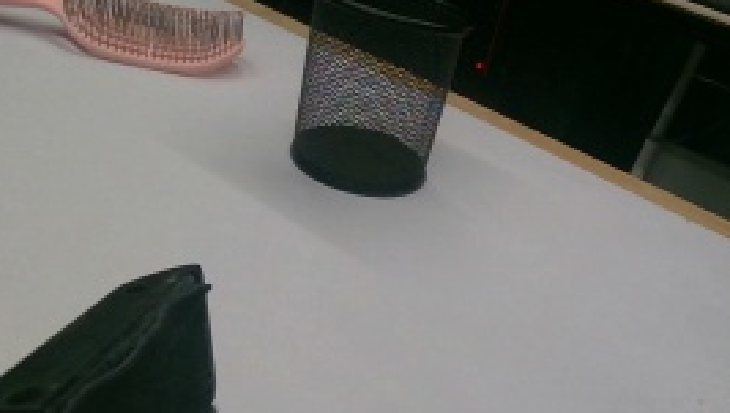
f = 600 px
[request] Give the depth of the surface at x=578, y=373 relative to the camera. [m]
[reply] about 0.239 metres
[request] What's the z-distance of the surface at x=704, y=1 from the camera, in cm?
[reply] about 130.8 centimetres
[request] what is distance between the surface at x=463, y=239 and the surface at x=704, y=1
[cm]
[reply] about 131.8 centimetres
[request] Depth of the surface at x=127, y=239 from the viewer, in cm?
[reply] about 26.0 centimetres
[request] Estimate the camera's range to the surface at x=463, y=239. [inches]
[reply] about 12.5 inches
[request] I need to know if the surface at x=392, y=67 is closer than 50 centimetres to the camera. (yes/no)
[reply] yes
